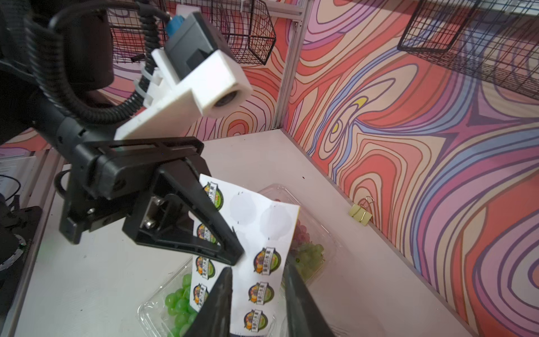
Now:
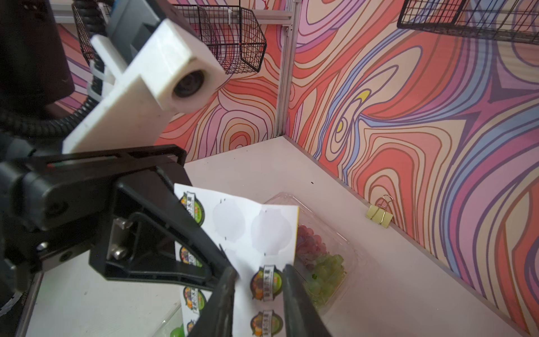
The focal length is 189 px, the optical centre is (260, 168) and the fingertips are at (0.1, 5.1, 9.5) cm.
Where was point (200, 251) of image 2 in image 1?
[216, 230]
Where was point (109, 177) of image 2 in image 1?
[154, 163]
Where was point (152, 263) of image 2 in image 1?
[172, 235]
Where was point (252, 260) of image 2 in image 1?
[258, 242]
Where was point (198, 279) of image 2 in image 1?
[211, 251]
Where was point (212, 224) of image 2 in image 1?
[228, 210]
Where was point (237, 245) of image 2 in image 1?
[247, 229]
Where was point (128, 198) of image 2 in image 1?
[165, 182]
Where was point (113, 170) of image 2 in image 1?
[157, 158]
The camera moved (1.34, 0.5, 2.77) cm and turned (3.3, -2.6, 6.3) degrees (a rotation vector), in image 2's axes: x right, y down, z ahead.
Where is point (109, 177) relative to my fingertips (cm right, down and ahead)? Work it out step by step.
Same point in image 1: (154, 163)
Lens distortion: small
Corrected for the turn = (154, 163) rotated by (-3.3, 2.6, -6.3) degrees = (165, 185)
Parallax in x = 165 - 109 = 56 px
Pixels from centre = 165 - 260 = -95 px
Depth = (focal length × move right - pixels from centre × move ahead) / parallax = (189 × 1.34 - (-95) × 2.77) / 56 = (253.26 - (-263.15)) / 56 = 516.41 / 56 = 9.2 cm
Right of the camera = (x - centre x) × depth / focal length = (109 - 260) × 9.2 / 189 = -7.4 cm
Down from the camera = (y - centre y) × depth / focal length = (177 - 168) × 9.2 / 189 = 0.4 cm
From the fingertips = (right, down, depth) - fingertips = (-7.4, 0.4, 9.2) - (0.1, 5.1, 9.5) = (-7.5, -4.7, -0.3) cm
Would closing now pinch that exact spot? no
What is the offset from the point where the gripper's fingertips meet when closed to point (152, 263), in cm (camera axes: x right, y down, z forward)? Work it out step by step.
Same point in image 1: (172, 235)
Lens distortion: small
Corrected for the turn = (172, 235) rotated by (-3.3, 2.6, -6.3) degrees = (189, 255)
Parallax in x = 189 - 152 = 37 px
Pixels from centre = 189 - 260 = -71 px
Depth = (focal length × move right - pixels from centre × move ahead) / parallax = (189 × 1.34 - (-71) × 2.77) / 37 = (253.26 - (-196.67)) / 37 = 449.93 / 37 = 12.2 cm
Right of the camera ≈ -7.0 cm
Down from the camera ≈ 5.7 cm
From the fingertips = (right, down, depth) - fingertips = (-7.0, 5.7, 12.2) - (0.1, 5.1, 9.5) = (-7.1, 0.6, 2.7) cm
Would closing now pinch that exact spot? no
